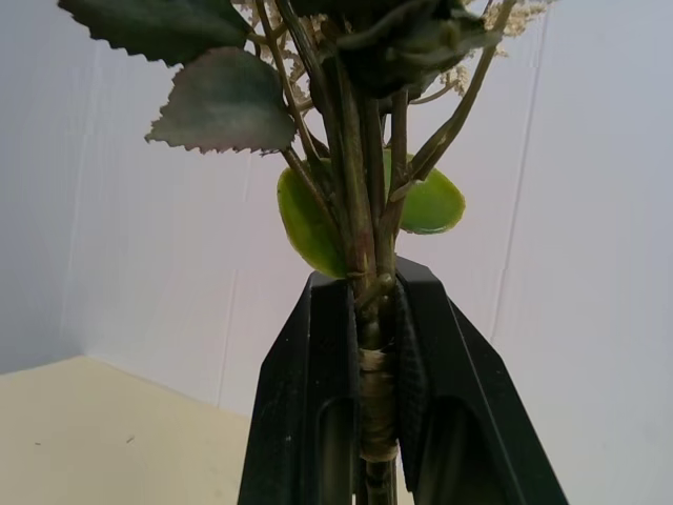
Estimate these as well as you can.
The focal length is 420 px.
For this image, is the spot located at (357,126) less than 10cm away from the camera?

Yes.

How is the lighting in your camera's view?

The background is bright and pale, leaving the gripper and the upper leaves rather dark.

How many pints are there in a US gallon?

8 pints

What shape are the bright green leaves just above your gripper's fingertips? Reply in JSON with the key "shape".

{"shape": "rounded oval"}

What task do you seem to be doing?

Holding a bunch of plant stems

